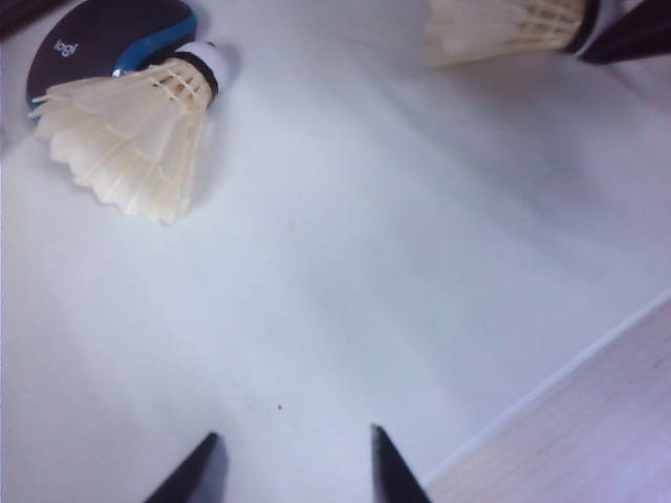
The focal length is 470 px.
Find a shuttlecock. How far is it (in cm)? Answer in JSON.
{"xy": [127, 130], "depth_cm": 17.7}
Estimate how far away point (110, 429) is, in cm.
18.7
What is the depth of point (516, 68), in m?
0.230
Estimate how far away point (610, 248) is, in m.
0.193
